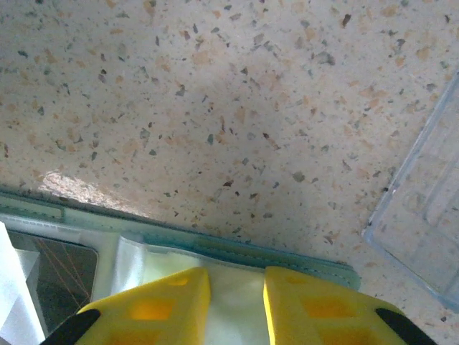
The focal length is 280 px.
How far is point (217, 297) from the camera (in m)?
0.096
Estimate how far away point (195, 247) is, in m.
0.096
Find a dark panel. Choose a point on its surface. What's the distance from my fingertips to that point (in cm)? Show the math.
Where the fingertips would meet: pixel (234, 279), depth ~ 9.3 cm
Dark panel: pixel (61, 276), depth ~ 9.5 cm
Ahead = object depth - fingertip depth = 9.5 - 9.3 = 0.2 cm
Right of the fingertips ~ -5.9 cm
Down from the fingertips ~ 0.0 cm
Total distance = sqrt(ahead**2 + right**2 + down**2) = sqrt(0.2**2 + (-5.9)**2 + 0.0**2) = 5.9 cm
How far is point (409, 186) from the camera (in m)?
0.092
